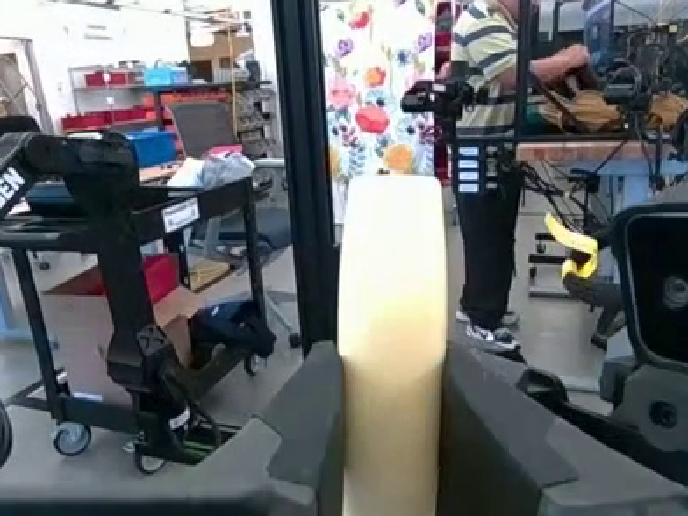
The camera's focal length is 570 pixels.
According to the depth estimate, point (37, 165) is 0.54 meters from the camera.
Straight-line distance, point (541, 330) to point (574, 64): 1.21 meters.
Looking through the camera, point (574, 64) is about 2.04 meters away.
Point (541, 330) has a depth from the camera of 2.68 meters.
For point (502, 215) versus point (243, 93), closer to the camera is point (502, 215).
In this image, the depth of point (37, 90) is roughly 4.83 meters.
